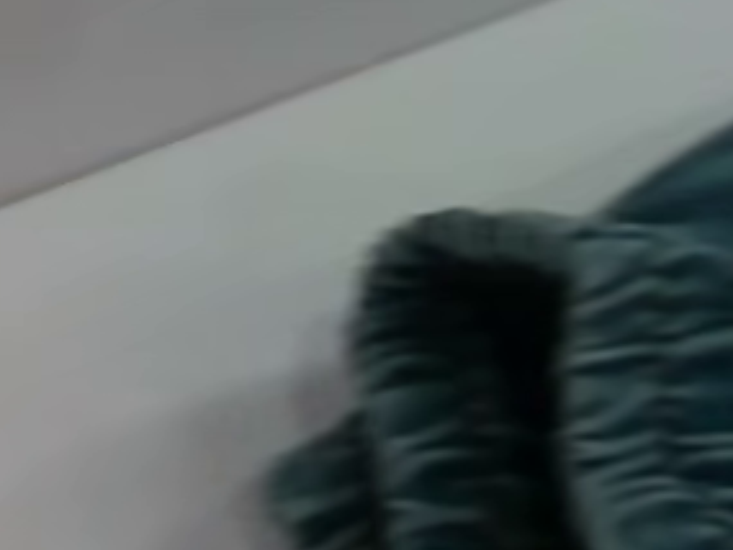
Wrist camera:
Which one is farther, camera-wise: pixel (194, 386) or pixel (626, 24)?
pixel (626, 24)
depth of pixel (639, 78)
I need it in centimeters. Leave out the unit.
37.1
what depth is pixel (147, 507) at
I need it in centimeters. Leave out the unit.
29.6
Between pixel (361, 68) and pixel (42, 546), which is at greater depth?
pixel (361, 68)
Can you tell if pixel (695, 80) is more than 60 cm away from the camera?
No
